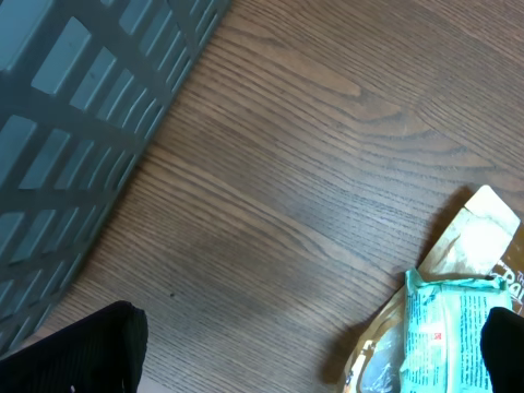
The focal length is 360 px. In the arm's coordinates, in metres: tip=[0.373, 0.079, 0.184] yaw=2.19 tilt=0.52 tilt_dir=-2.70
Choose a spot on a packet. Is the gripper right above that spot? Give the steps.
Packet: at (486, 246)
Going straight down, the gripper lands at: (285, 251)
Error right in the image ≈ 0.150 m
Error up in the image ≈ 0.007 m
Image right, in the arm's axes = (cos(yaw), sin(yaw)) = (cos(2.19), sin(2.19)) = (-0.580, 0.814)
Image up, in the arm's axes = (-sin(yaw), cos(yaw)) = (-0.814, -0.580)
Move = error right * image right + error up * image up = 0.150 * (-0.580, 0.814) + 0.007 * (-0.814, -0.580) = (-0.093, 0.118) m
New position = tip + move = (0.373, 0.079) + (-0.093, 0.118) = (0.280, 0.197) m
Length of the move = sqrt((-0.093)^2 + 0.118^2) = 0.150 m
Lined up (within 0.02 m)? 0.150 >= 0.02, so no
